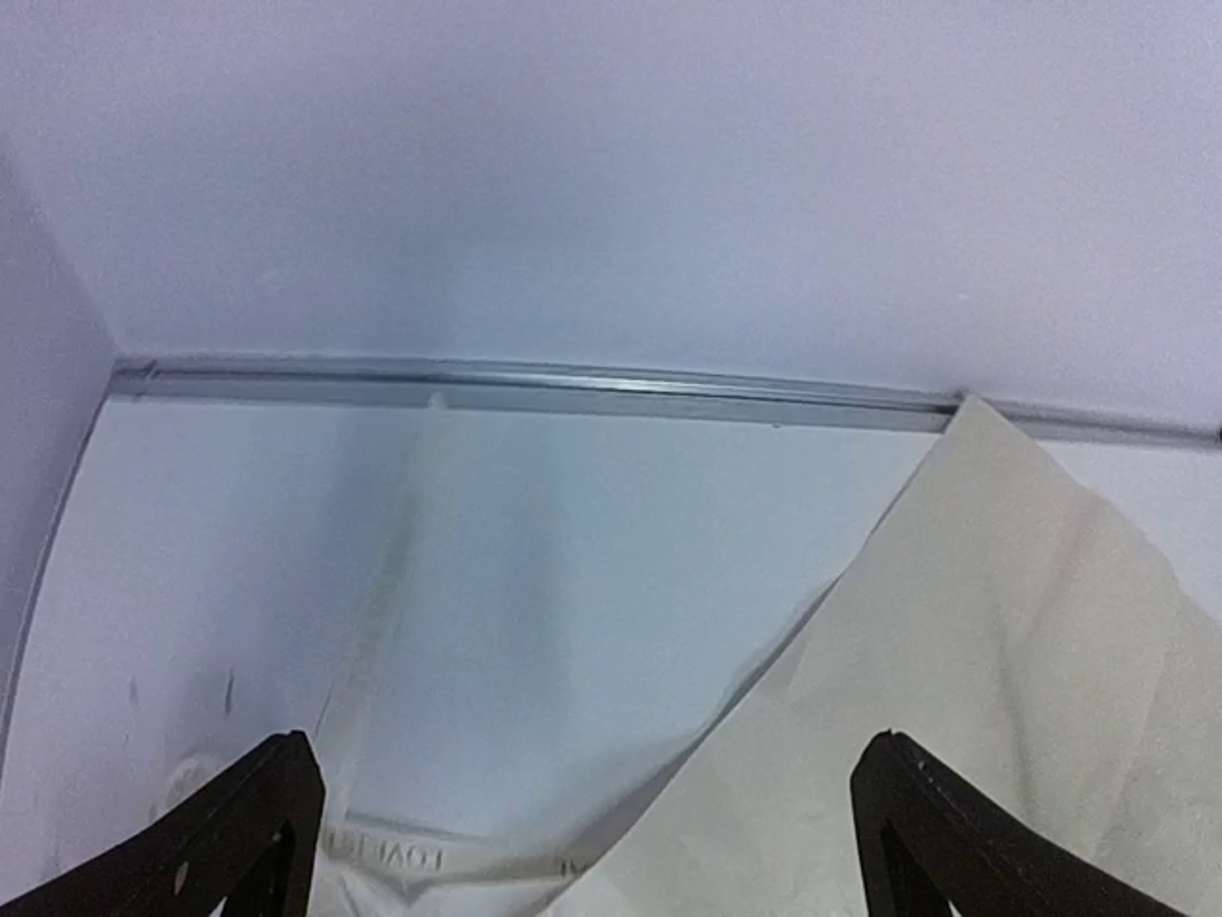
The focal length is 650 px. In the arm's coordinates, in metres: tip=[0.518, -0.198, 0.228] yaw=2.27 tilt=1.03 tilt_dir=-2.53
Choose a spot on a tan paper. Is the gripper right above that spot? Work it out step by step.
Tan paper: at (1007, 625)
Where the gripper would land: (529, 808)
Gap right in the picture ≈ 0.297 m
Gap up in the picture ≈ 0.089 m
Picture right, in the arm's axes = (cos(yaw), sin(yaw)) = (cos(2.27), sin(2.27)) = (-0.644, 0.765)
Picture up, in the arm's axes = (-sin(yaw), cos(yaw)) = (-0.765, -0.644)
Move = gap right × picture right + gap up × picture up = 0.297 × (-0.644, 0.765) + 0.089 × (-0.765, -0.644) = (-0.259, 0.170) m
Goal = tip + move = (0.518, -0.198) + (-0.259, 0.170) = (0.259, -0.028) m
Length of the move = √((-0.259)² + 0.170²) = 0.310 m
Lined up (within 0.02 m)? 0.310 ≥ 0.02, so no
